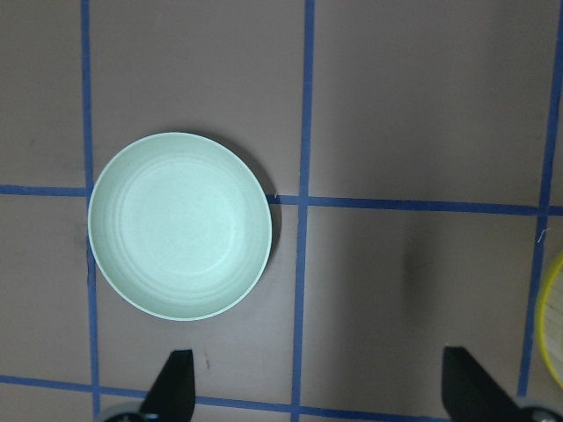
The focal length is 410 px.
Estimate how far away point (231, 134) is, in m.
0.438
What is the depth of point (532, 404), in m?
0.433
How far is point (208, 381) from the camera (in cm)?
47.3
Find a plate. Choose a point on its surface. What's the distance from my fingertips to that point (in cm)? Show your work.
Where the fingertips would meet: at (315, 358), depth ≈ 16.0 cm
Plate: at (180, 220), depth ≈ 45.1 cm
Ahead = object depth - fingertip depth = 45.1 - 16.0 = 29.1 cm
Right of the fingertips ≈ -12.8 cm
Down from the fingertips ≈ -4.7 cm
Straight-line distance = sqrt(ahead^2 + right^2 + down^2) = sqrt(29.1^2 + (-12.8)^2 + (-4.7)^2) = 32.1 cm
